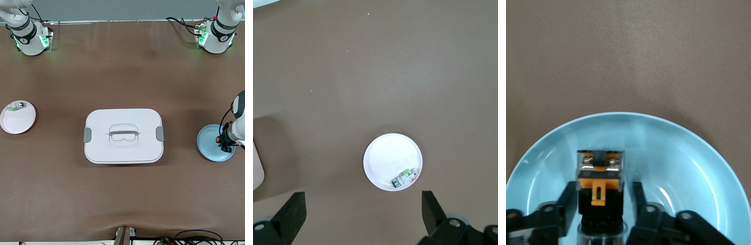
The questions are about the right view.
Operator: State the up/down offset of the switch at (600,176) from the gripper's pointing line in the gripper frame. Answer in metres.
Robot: 0.033 metres up
